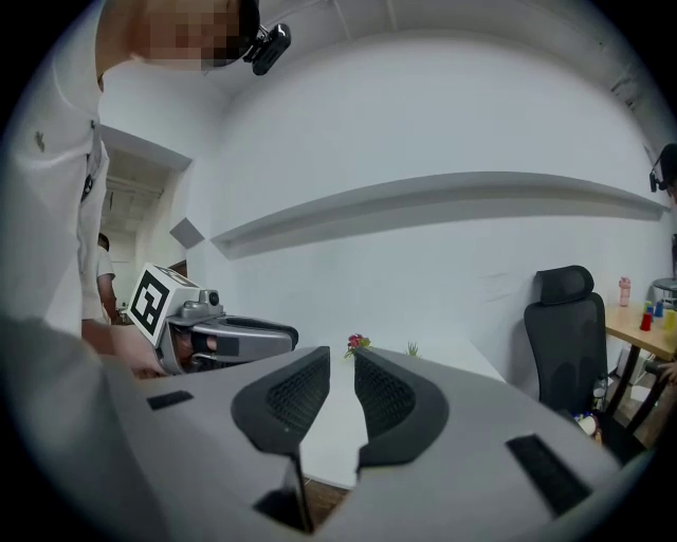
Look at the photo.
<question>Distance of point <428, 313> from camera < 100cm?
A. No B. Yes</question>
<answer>B</answer>
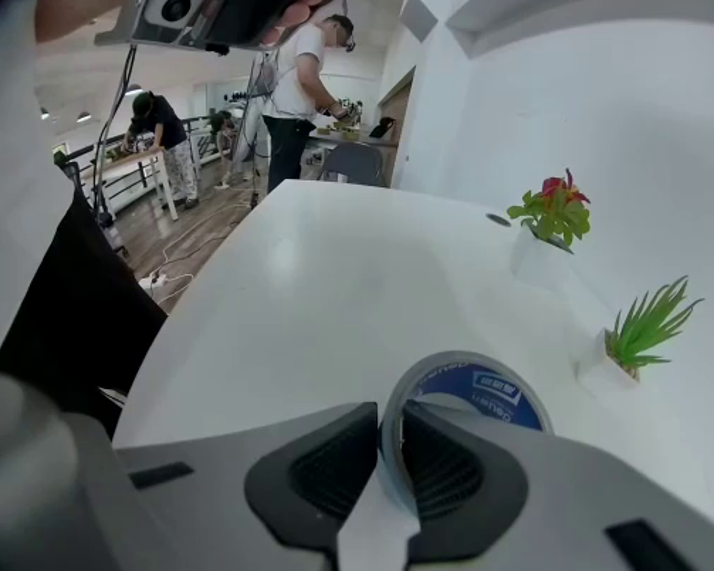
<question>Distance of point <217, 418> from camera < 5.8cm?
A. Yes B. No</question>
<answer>B</answer>
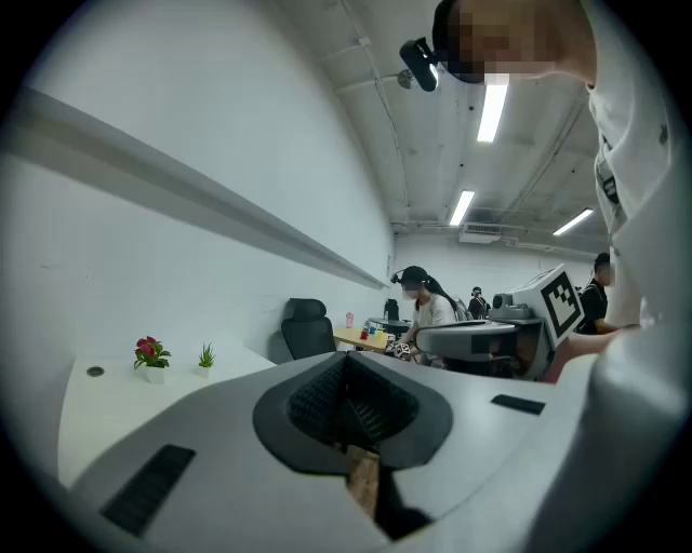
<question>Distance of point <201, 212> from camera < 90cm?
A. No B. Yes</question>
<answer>B</answer>
